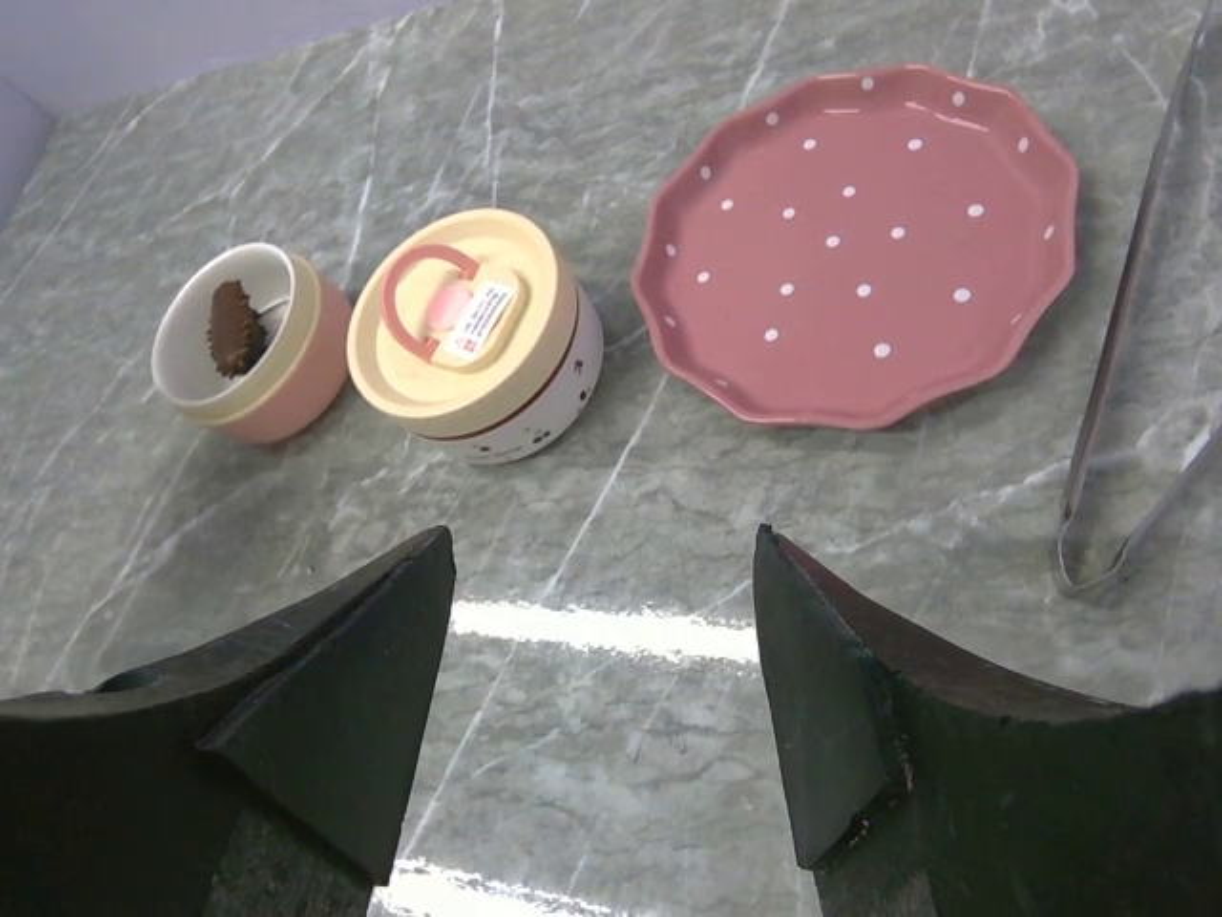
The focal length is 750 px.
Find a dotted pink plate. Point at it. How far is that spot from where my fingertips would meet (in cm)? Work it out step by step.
Where the fingertips would meet: at (598, 548), depth: about 14.9 cm
Dotted pink plate: at (860, 247), depth: about 35.0 cm
Forward = object depth - fingertip depth = 35.0 - 14.9 = 20.1 cm
Right of the fingertips: about 11.5 cm
Down from the fingertips: about -11.5 cm
Distance = sqrt(forward^2 + right^2 + down^2) = sqrt(20.1^2 + 11.5^2 + (-11.5)^2) = 25.9 cm
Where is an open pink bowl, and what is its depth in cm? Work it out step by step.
Pixel: (266, 402)
Edge pixels: (193, 421), (317, 273)
Size in pixels = sqrt((317 - 193)^2 + (421 - 273)^2) = 193 px
Physical size: about 10.9 cm
Distance from the camera = focal length * physical size / size in pixels = 750 * 10.9 / 193 = 42.4 cm
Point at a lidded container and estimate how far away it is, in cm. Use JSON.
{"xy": [476, 335], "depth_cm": 34.2}
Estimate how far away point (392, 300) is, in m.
0.350
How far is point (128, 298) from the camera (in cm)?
58.9
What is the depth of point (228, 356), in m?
0.416
